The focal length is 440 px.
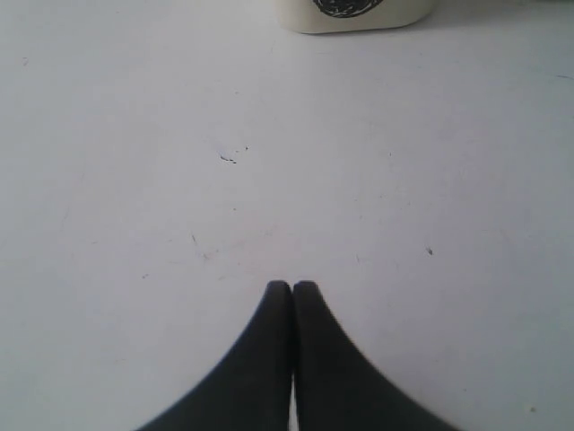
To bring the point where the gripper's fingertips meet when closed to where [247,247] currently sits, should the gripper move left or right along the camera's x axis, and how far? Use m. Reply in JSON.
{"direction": "left", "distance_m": 0.024}

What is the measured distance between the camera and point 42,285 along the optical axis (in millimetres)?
256

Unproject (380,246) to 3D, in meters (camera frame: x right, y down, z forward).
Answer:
(0.055, 0.030, 0.256)

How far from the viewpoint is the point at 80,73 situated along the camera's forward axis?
40.6cm

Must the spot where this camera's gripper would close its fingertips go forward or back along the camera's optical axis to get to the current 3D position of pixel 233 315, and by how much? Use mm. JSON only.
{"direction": "forward", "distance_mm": 114}

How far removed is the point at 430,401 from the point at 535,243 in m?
0.113

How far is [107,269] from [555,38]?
1.310 feet

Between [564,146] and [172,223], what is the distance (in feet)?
0.867

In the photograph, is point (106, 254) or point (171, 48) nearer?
point (106, 254)

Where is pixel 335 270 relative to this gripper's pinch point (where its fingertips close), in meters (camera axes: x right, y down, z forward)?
(0.027, 0.010, 0.128)

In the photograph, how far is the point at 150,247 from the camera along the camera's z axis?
268 millimetres

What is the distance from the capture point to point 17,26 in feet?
1.558

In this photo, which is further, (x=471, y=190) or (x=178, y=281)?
(x=471, y=190)

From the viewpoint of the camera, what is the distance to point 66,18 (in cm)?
47.8

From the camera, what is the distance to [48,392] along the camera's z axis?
215 millimetres

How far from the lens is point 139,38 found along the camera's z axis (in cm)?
44.1

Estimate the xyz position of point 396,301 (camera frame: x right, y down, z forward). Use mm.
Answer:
(58, 55, 232)

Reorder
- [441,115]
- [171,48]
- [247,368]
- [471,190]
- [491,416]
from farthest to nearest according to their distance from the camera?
1. [171,48]
2. [441,115]
3. [471,190]
4. [491,416]
5. [247,368]

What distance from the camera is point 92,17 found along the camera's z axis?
476 mm

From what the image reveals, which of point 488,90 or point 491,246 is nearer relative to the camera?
point 491,246

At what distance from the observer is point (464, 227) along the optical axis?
0.856 ft

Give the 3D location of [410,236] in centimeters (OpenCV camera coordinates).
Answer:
(7.3, 2.4, 25.9)

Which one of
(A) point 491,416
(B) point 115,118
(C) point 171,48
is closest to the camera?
(A) point 491,416

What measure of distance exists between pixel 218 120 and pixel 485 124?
198mm

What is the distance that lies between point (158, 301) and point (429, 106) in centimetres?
23.8

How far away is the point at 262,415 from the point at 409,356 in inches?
6.69

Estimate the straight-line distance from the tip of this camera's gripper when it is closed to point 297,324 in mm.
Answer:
28
